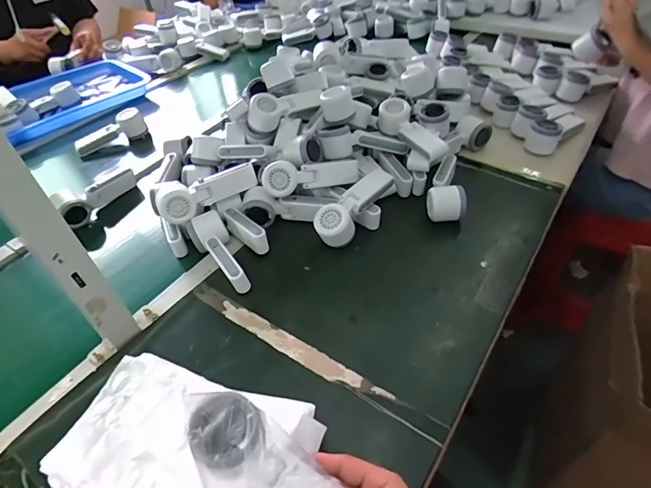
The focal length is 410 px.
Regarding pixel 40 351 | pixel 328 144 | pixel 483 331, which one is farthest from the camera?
pixel 328 144

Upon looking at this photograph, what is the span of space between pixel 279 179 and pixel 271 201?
5.1cm

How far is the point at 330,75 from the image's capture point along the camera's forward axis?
0.853m

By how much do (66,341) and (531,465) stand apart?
117.4 cm

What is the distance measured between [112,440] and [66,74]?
1275mm

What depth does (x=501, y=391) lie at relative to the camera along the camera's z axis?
1.154m

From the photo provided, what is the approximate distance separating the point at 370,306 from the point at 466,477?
64.9 centimetres

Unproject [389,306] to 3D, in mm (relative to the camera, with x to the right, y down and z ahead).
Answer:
(91, 89, 589)

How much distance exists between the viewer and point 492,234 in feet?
2.247

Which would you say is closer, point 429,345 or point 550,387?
point 429,345

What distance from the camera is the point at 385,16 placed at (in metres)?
1.303

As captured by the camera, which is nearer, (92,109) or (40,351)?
(40,351)

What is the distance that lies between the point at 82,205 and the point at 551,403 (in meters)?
1.185

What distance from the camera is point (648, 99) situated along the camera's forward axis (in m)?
0.859

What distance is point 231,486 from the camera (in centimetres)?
31.4

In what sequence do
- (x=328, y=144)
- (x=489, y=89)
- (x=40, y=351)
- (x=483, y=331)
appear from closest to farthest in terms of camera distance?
(x=483, y=331), (x=40, y=351), (x=328, y=144), (x=489, y=89)

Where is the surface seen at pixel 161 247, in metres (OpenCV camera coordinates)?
(-0.291, 0.006, 0.733)

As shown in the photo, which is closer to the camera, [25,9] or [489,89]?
[489,89]

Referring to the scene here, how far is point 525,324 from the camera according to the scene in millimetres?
1377

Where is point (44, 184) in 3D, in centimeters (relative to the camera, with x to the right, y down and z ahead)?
(-78.7, -16.8, 115.6)

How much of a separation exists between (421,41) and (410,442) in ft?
3.729

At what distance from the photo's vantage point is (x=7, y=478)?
450 mm

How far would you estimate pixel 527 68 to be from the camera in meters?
1.021
